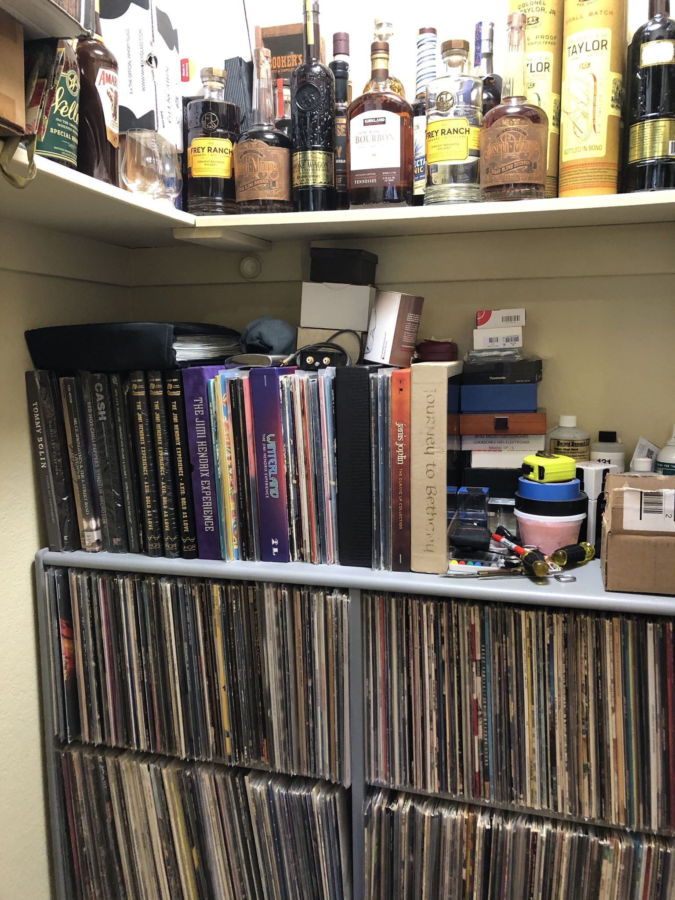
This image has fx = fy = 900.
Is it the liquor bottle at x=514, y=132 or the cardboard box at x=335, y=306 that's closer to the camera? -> Going with the liquor bottle.
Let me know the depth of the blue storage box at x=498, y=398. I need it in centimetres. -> 160.7 cm.
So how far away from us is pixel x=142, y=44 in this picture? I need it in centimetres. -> That's 147.8 cm.
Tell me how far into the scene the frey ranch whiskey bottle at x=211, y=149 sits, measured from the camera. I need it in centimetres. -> Approximately 156.0 cm.
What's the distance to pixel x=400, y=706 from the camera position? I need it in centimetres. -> It's 146.1 cm away.
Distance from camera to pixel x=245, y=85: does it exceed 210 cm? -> no
